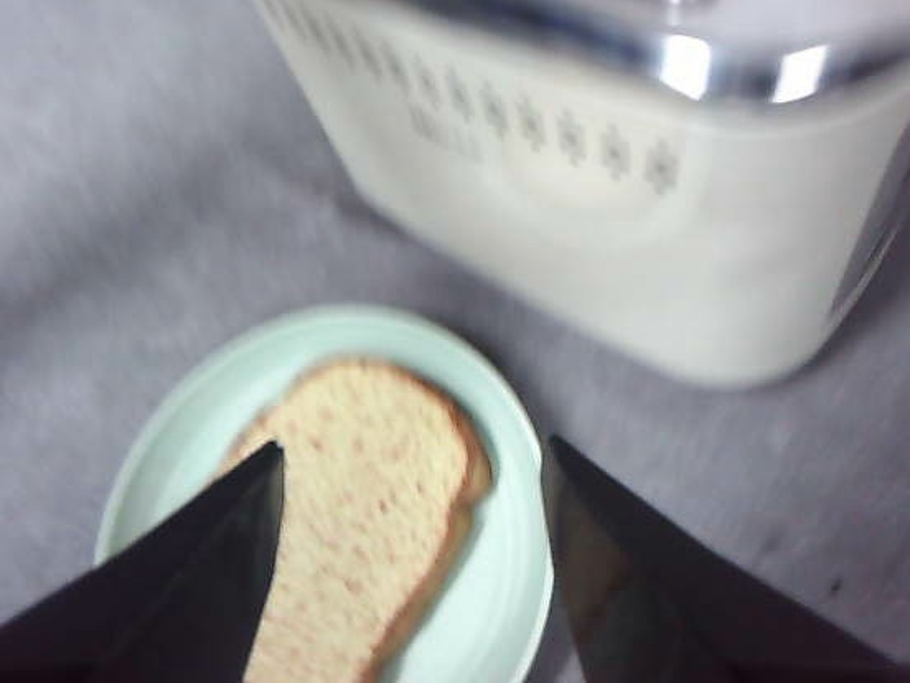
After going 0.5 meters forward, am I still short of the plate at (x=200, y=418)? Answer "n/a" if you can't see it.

no

